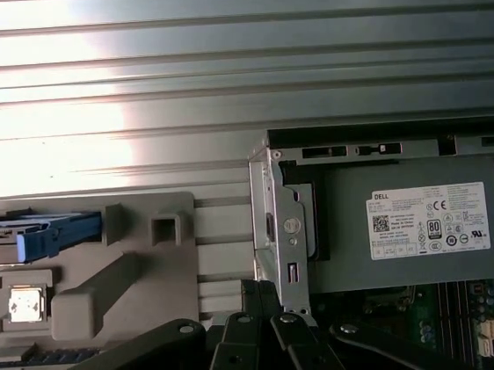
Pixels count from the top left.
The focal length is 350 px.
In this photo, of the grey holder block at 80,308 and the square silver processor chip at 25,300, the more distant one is the square silver processor chip.
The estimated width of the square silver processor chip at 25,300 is 3.4 cm.
